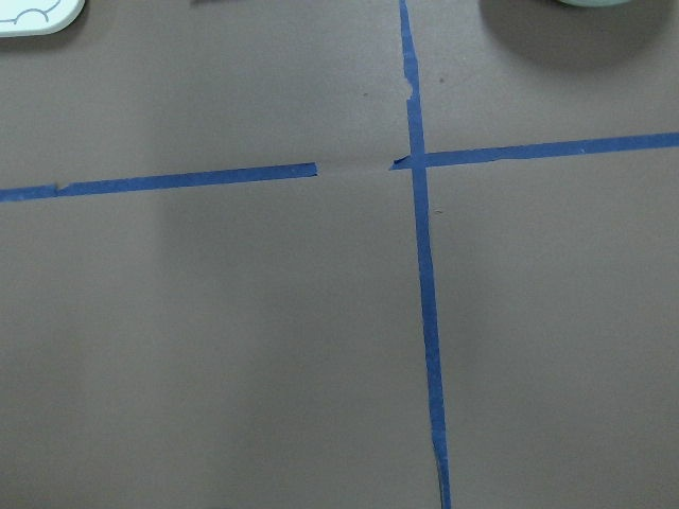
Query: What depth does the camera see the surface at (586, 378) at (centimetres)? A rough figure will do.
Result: It's about 32 centimetres away.
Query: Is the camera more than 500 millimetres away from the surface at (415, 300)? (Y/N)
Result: N
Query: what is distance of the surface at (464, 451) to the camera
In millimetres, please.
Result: The camera is 323 millimetres from the surface at (464, 451).
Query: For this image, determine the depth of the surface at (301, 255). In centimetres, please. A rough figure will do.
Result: 35 centimetres from the camera.
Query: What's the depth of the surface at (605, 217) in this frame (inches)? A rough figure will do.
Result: The camera is 13 inches from the surface at (605, 217).
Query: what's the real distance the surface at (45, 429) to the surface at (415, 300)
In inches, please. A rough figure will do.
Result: 11 inches or so.
